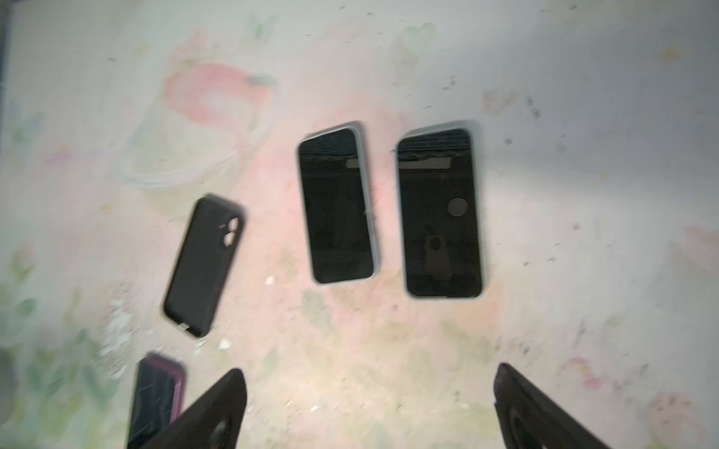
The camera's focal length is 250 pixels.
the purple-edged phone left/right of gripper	left
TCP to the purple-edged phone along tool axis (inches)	5.9
